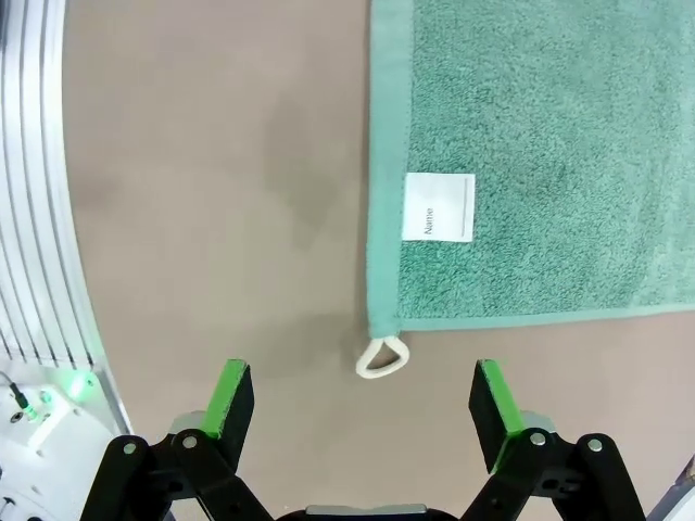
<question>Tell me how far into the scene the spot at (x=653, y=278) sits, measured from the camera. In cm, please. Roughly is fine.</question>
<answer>Its depth is about 20 cm.</answer>
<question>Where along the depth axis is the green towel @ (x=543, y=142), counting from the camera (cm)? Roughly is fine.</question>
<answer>17 cm.</answer>
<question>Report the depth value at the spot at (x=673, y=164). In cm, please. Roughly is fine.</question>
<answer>It's 17 cm away.</answer>
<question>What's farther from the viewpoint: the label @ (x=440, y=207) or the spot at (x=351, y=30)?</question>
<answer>The label @ (x=440, y=207), by depth.</answer>
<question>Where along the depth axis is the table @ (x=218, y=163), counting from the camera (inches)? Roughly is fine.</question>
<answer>Around 7 in.</answer>
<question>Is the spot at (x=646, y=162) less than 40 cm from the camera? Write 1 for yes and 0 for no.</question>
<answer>1</answer>
